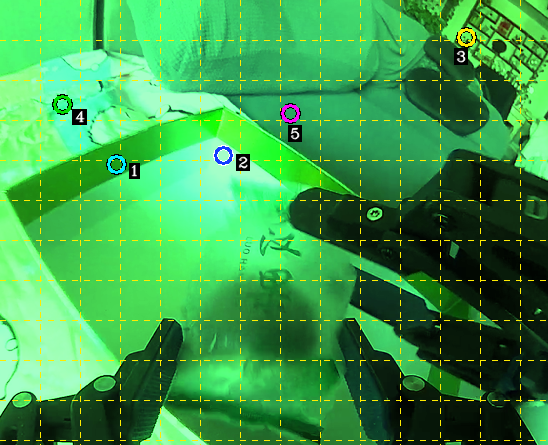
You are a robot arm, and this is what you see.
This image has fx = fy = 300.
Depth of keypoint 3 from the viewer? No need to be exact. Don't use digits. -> Two hundred seventy-eight centimetres
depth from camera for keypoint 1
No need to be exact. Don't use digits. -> Nineteen centimetres
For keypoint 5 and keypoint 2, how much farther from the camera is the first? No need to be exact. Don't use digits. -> Twenty-two centimetres
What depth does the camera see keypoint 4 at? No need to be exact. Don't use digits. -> Thirty-one centimetres
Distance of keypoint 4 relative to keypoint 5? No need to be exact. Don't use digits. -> Thirty-five centimetres
